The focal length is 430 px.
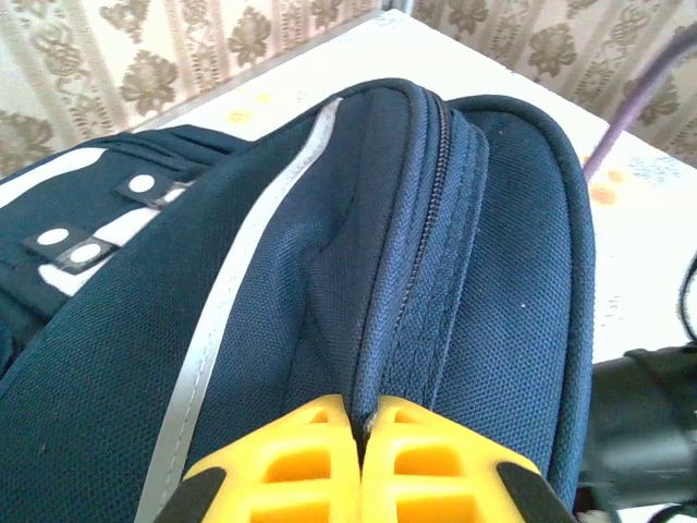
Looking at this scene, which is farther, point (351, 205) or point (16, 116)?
point (16, 116)

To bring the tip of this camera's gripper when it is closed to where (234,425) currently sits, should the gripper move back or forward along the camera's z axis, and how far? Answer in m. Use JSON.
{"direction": "forward", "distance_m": 0.023}

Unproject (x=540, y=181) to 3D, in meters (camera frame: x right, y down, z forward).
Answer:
(0.049, -0.021, 0.110)

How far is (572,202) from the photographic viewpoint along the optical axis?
0.344 feet

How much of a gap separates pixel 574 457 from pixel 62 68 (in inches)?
18.42

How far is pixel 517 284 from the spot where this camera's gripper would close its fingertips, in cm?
4.7

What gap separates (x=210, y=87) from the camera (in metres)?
0.51

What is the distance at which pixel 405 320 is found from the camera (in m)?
0.09

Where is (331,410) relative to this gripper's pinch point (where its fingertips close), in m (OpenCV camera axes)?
(-0.006, -0.006, -0.011)

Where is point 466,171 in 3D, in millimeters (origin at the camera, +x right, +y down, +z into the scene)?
(29, -23, 109)

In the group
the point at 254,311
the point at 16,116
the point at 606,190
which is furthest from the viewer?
the point at 606,190

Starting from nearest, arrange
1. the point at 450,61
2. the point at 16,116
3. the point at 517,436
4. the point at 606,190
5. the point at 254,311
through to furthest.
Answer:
the point at 517,436 → the point at 254,311 → the point at 16,116 → the point at 606,190 → the point at 450,61

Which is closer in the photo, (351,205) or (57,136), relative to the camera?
(351,205)

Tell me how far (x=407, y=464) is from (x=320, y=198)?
3.39 inches

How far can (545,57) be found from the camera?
0.59 metres

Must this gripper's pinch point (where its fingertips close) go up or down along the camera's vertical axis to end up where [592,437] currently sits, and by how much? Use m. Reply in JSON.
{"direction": "down", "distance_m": 0.028}

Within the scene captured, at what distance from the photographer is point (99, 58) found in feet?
1.28

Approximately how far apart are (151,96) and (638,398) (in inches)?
19.67

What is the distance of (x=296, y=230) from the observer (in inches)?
5.17

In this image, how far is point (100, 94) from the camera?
413 mm

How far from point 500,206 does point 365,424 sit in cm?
6.4

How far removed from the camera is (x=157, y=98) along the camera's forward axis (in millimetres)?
465

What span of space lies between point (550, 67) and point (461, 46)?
12.9 centimetres

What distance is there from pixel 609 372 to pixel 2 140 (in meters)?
0.48

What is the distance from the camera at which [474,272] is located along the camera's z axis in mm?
101

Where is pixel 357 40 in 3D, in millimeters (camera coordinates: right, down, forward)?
(8, -305, 581)

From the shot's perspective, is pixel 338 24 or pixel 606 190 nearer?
pixel 606 190
